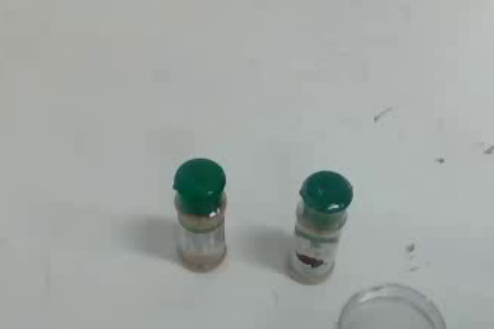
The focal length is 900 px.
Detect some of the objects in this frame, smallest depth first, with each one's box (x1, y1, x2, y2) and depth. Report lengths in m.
green-capped spice jar: [174, 159, 226, 272], 0.636 m
green-capped spice jar: [289, 170, 353, 284], 0.638 m

